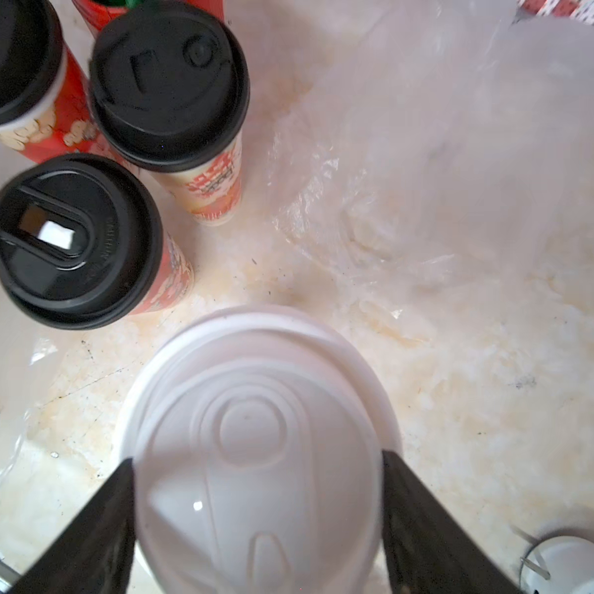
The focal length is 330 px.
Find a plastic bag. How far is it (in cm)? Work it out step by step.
Pixel: (429, 153)
Endpoints: (319, 80), (559, 207)
Apparent size = sqrt((559 - 319)^2 + (207 - 80)^2) = 272 px
Real size ≈ 28.0 cm
Distance from the camera = focal length * real size / apparent size = 330 * 28.0 / 272 = 34.0 cm
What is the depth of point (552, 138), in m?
0.352
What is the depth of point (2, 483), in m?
0.336
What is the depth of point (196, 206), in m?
0.276
